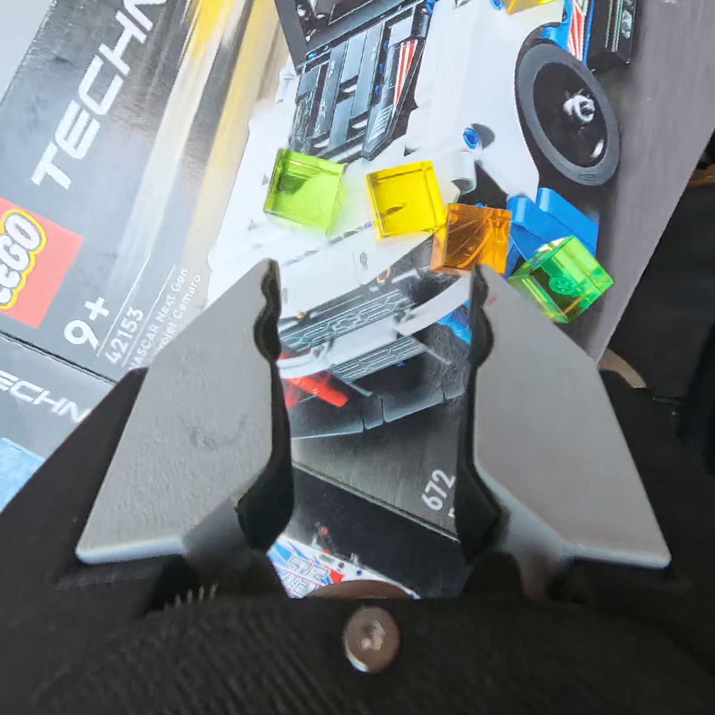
**How far is the toy box at (191,88) from where the picture was taken (centimetres)? A rough figure will do.**
18 centimetres

**what depth is the spot at (166,218) at
I need it in centimetres. A rough figure will do.**
19 centimetres

**I'm checking: the spot at (74,202) further than 8 centimetres from the camera? Write 1 for yes and 0 for no.**
1

**Calculate the distance from the toy box at (191,88) to the spot at (499,242). I need it in centimetres. A rough figure will do.**
14 centimetres

**Who is nearer to the camera, the spot at (30,228) or the spot at (145,693)?**
The spot at (145,693)

**Given 32 centimetres, is the spot at (27,126) nearer the camera than that? Write 1 for yes and 0 for no.**
1

**How far back from the lens is the spot at (499,242) (centimetres)? A rough figure will do.**
18 centimetres

